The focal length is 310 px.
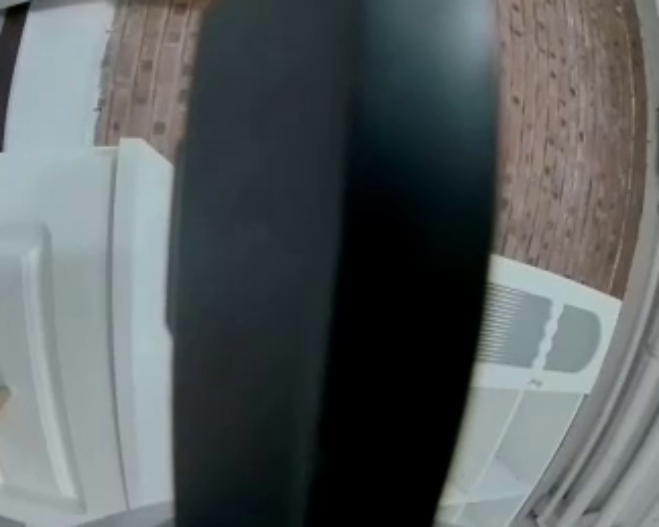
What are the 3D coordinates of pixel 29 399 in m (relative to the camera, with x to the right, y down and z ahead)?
(-0.254, 0.102, 0.165)

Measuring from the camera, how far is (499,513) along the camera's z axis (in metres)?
0.900

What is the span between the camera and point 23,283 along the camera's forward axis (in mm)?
164

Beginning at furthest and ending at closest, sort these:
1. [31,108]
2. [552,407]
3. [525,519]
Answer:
1. [525,519]
2. [552,407]
3. [31,108]

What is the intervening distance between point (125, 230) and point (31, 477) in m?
0.273

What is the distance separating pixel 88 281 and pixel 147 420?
15.6 cm

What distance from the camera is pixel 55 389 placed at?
0.567 ft

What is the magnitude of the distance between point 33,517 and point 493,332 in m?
0.893

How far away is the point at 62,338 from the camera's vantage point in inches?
6.87

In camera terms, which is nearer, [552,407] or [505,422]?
[505,422]

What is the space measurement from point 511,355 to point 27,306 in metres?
0.897

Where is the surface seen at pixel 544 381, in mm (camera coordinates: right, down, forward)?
(608, 287, 746)

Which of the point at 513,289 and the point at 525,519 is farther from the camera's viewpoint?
the point at 525,519

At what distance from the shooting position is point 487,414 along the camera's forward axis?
0.831 meters

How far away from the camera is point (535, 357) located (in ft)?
2.397

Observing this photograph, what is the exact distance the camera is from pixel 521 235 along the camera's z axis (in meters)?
1.071

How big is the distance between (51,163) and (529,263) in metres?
1.316

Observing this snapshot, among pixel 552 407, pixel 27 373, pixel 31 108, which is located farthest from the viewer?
pixel 552 407

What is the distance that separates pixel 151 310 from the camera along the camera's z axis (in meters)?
0.238

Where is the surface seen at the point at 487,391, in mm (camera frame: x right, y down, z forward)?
(499, 365, 859)

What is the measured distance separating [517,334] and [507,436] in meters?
0.601

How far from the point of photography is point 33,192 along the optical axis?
165 millimetres

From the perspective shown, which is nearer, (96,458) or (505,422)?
(96,458)
